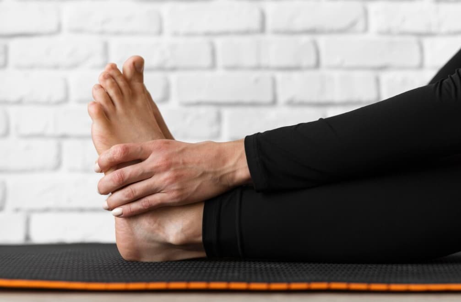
How long would a straight line from point (271, 214) to the sleeve cuff located at (255, 163) be (millimeters)? Use a full sentence.
Answer: The straight-line distance between point (271, 214) and the sleeve cuff located at (255, 163) is 61mm.
Need depth of point (387, 161) from the camera. Report lengths in millimeters. Use a full sentence.
Answer: From where the picture was taken, point (387, 161) is about 798mm away.
is the sleeve cuff closer than 410mm to the camera
Answer: No.
What is the distance between the camera and point (218, 175) (millimeters)? Use a full sentence.
Answer: From the lens, point (218, 175) is about 840mm away.
I'd like to know the distance between point (218, 175) and point (387, 161). Report lengths in millimeters. Use a full sentence.
Answer: Measured in 3D, the distance from point (218, 175) to point (387, 161) is 194mm.
